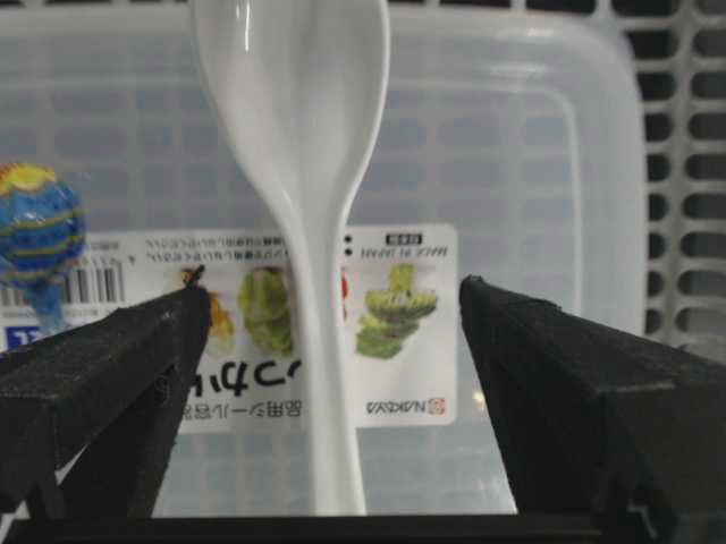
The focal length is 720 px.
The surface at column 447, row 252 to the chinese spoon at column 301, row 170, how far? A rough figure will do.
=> About 4 cm
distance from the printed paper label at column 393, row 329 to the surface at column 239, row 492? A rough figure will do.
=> About 6 cm
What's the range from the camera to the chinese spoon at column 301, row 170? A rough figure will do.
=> About 16 cm
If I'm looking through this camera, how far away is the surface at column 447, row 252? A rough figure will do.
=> About 18 cm
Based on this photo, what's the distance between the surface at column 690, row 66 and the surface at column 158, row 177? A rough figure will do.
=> About 19 cm
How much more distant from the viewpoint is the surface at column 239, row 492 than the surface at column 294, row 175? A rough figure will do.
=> About 3 cm
